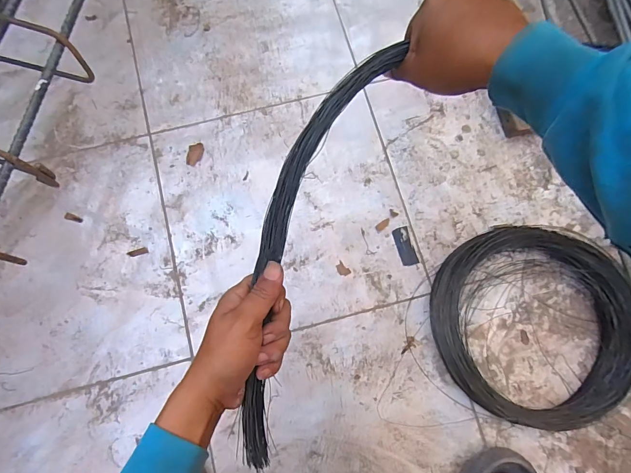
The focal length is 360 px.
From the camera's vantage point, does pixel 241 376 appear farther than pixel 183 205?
No

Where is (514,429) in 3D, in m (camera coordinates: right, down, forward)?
(0.302, 0.294, 0.546)

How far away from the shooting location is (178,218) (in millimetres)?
608

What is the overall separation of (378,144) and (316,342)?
363 millimetres

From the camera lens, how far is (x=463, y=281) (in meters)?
0.578

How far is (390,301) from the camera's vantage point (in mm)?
588

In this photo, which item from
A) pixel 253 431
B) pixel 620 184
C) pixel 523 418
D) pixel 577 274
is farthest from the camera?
pixel 577 274

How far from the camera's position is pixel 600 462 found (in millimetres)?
539

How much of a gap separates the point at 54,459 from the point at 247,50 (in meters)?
0.760

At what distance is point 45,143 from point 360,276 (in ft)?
1.987

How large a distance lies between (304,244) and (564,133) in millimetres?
416

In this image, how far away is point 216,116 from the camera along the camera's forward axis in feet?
2.166

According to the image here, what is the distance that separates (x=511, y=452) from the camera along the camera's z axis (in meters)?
0.515

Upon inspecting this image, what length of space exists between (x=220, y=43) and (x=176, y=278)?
46.0 cm

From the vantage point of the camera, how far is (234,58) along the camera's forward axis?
69.3 centimetres

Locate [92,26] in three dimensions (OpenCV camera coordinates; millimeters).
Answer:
(-435, -408, 700)

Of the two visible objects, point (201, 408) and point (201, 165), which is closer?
point (201, 408)

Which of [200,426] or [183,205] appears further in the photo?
[183,205]

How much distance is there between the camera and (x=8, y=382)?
0.533m

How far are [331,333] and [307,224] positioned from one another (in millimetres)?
188

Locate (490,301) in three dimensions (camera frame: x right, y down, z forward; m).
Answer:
(0.281, 0.106, 0.584)

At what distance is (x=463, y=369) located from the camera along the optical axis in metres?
0.533

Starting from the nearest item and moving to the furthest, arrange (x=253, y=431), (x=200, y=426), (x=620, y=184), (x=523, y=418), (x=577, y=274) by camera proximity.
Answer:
(x=620, y=184) < (x=200, y=426) < (x=253, y=431) < (x=523, y=418) < (x=577, y=274)
